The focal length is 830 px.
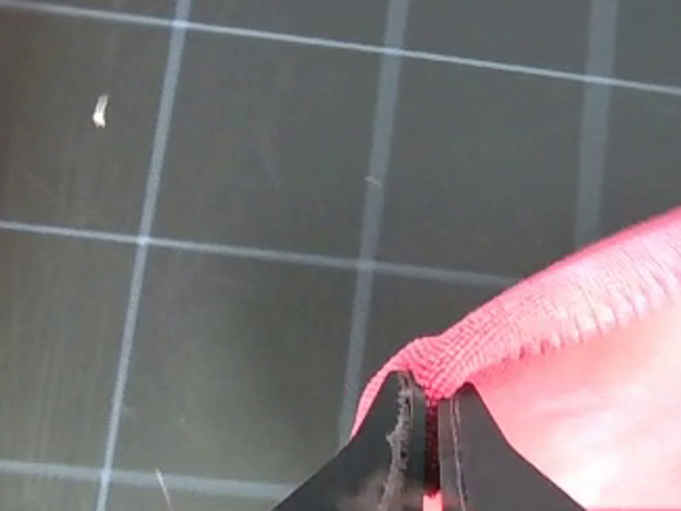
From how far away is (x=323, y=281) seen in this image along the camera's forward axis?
0.39m

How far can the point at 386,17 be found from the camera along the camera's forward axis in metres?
0.42

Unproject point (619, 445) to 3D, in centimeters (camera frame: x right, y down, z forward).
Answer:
(6.3, 4.3, 17.9)

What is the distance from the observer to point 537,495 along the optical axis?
87mm

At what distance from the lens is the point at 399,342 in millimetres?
385

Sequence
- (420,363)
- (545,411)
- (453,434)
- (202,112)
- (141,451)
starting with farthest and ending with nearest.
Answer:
(202,112), (141,451), (545,411), (420,363), (453,434)

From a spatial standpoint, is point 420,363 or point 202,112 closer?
point 420,363

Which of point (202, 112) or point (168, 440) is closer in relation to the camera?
point (168, 440)

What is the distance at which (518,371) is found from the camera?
6.99 inches

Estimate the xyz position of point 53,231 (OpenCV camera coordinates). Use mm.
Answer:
(-132, -11, 403)

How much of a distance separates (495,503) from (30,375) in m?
0.34

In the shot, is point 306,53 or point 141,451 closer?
point 141,451

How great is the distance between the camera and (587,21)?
0.41 m

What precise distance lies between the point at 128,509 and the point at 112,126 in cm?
17.9

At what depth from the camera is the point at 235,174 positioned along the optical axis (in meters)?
0.41

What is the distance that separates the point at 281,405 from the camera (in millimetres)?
383

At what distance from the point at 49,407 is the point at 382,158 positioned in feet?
0.63

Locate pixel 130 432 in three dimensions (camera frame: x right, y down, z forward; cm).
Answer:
(-9.4, 8.0, 38.3)

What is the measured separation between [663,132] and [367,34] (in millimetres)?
156

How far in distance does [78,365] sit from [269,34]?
0.596 feet

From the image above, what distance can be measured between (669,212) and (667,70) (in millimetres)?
75

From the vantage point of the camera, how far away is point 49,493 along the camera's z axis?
0.38m

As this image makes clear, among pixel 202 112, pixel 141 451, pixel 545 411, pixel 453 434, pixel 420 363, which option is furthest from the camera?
pixel 202 112
